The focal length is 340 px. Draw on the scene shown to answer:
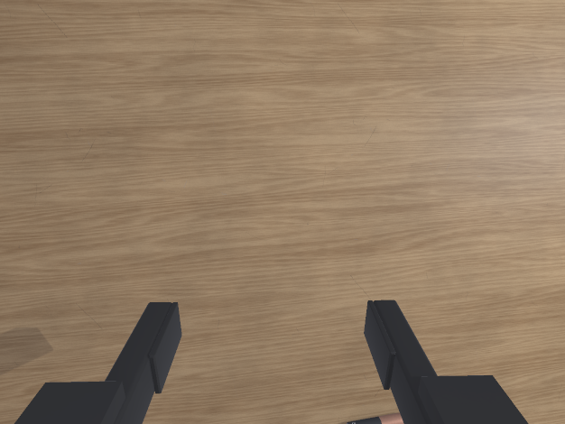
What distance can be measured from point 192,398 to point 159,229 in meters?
0.13

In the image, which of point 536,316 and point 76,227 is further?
point 536,316

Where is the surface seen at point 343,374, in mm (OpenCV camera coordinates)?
(48, 129, 264)

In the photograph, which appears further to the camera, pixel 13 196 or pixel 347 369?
pixel 347 369

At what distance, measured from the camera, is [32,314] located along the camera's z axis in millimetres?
233

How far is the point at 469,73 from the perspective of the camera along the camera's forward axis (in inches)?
10.09

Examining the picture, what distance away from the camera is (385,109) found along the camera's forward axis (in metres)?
0.25

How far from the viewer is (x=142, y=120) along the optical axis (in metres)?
0.23

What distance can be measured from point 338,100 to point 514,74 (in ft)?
0.47

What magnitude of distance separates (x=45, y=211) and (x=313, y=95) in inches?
7.95

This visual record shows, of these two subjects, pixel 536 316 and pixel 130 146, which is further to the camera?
pixel 536 316

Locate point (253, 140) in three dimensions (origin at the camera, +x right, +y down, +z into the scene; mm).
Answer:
(-21, -51, 241)

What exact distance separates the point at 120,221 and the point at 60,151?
60mm

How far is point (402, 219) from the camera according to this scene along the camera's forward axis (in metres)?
0.26

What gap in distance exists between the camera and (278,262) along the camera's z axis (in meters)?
0.25

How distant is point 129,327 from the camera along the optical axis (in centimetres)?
24.2

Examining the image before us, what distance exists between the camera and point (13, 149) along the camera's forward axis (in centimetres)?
22.3
